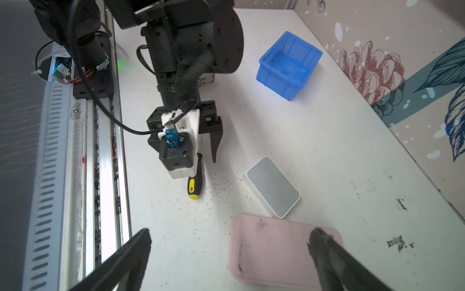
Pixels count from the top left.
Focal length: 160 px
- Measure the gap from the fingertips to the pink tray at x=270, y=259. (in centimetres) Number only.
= 21.2
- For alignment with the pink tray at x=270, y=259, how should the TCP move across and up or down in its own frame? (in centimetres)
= right: 6.1 / down: 18.0
